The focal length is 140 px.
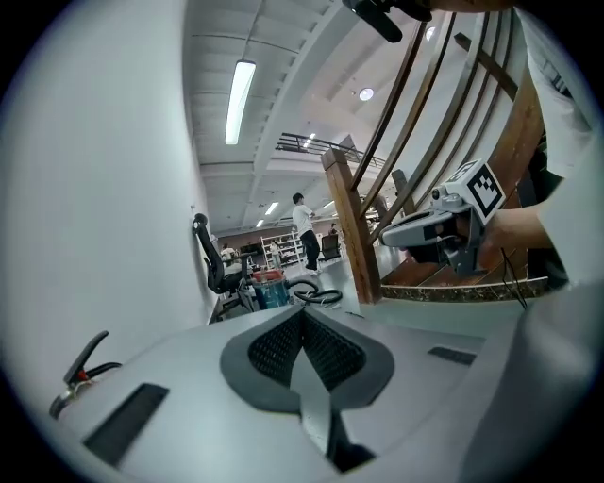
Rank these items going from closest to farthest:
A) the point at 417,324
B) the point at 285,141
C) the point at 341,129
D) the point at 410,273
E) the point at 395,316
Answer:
1. the point at 417,324
2. the point at 395,316
3. the point at 410,273
4. the point at 285,141
5. the point at 341,129

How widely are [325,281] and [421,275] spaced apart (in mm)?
1457

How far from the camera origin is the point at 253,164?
2888 mm

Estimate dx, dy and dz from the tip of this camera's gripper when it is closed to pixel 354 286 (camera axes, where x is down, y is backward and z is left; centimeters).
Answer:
(50.0, -141.9, -59.6)

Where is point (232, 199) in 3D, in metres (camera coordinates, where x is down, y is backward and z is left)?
(-1.268, -4.301, 2.257)

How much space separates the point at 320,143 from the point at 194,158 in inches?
156.64

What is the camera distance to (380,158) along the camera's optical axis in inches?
227.33

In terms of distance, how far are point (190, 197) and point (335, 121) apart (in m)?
5.742

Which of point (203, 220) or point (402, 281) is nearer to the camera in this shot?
point (402, 281)

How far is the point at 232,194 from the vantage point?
13.234 feet

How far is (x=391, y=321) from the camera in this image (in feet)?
2.329

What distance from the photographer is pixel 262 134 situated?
2125 mm

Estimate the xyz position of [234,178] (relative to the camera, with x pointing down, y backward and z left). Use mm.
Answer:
(-1535, -3311, 1729)

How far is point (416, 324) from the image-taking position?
0.578 meters

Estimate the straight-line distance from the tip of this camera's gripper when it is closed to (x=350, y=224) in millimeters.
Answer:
1039

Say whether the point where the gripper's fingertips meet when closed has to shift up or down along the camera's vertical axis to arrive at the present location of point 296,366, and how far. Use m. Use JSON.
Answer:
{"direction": "down", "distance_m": 0.588}

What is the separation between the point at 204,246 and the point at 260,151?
2.057 metres

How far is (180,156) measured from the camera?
994 millimetres

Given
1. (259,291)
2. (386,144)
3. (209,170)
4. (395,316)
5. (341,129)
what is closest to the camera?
(395,316)

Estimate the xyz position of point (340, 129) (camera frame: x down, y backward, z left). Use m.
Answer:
(-4.470, -4.905, -1.582)

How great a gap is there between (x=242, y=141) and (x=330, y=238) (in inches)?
114.62

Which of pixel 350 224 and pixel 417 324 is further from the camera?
pixel 350 224

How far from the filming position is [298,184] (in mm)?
4517

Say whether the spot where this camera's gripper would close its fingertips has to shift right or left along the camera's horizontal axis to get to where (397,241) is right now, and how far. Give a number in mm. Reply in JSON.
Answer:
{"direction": "right", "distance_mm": 125}

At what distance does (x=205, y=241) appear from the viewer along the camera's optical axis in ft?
4.223

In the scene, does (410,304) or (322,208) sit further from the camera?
(322,208)

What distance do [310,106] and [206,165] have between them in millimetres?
3798
